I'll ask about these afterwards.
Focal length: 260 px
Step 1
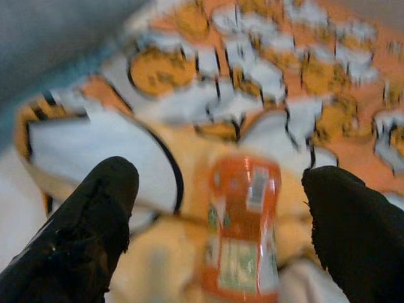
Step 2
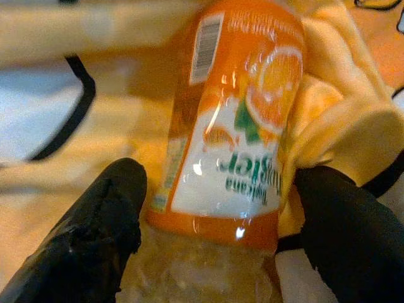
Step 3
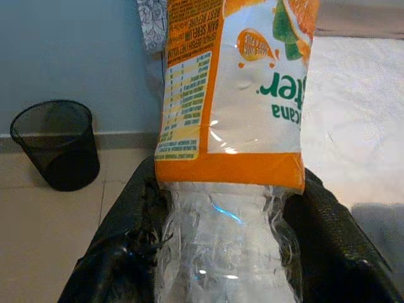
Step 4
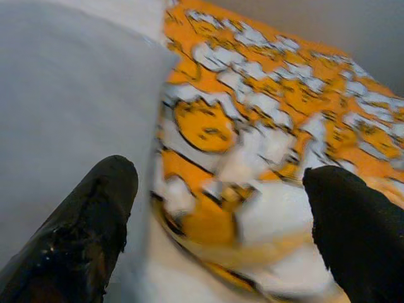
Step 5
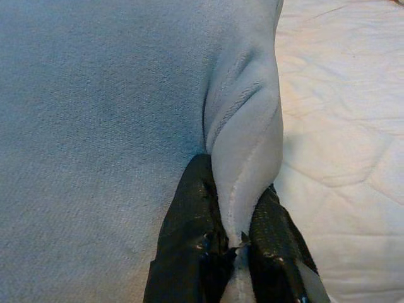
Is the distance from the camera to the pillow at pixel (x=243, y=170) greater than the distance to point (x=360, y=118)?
No
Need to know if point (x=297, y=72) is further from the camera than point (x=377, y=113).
Yes
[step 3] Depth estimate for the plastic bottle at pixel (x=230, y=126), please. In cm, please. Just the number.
6.6
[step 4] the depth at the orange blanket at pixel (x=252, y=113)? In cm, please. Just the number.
48.3
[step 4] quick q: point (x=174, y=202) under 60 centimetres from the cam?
Yes
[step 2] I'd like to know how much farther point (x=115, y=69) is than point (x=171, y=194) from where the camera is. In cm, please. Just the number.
3.2
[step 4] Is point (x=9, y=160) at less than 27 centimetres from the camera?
Yes
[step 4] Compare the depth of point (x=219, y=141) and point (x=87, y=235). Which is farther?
point (x=219, y=141)
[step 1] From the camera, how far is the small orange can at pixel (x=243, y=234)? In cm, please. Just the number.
17.9
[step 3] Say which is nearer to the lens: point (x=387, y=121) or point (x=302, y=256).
point (x=302, y=256)
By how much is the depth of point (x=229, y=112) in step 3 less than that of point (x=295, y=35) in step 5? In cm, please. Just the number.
56.1
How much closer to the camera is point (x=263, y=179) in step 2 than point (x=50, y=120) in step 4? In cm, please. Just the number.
7.3
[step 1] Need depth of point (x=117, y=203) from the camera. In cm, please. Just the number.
7.6
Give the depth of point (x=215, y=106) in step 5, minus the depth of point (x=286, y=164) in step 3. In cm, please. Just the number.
2.9
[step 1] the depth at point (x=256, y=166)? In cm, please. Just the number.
20.1
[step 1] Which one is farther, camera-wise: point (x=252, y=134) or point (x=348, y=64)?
point (x=348, y=64)
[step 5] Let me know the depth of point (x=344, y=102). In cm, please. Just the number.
38.7
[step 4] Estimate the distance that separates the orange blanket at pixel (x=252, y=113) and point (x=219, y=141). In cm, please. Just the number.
11.8
